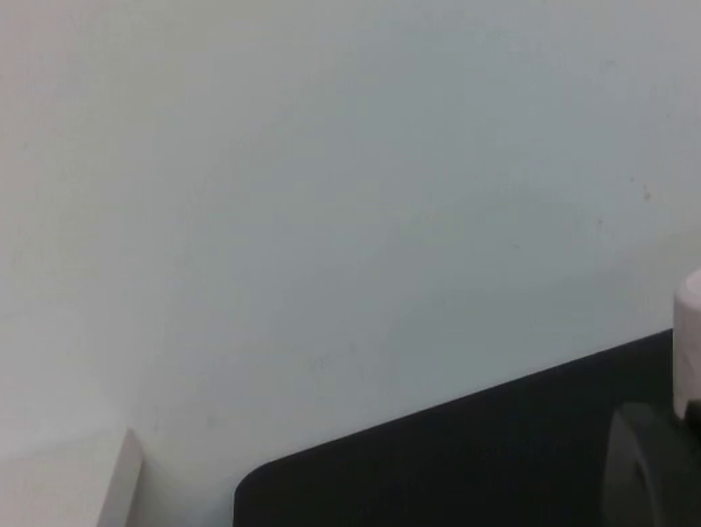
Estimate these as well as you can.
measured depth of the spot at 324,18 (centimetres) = 64
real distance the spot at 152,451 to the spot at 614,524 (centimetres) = 71
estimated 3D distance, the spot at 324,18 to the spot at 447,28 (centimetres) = 10
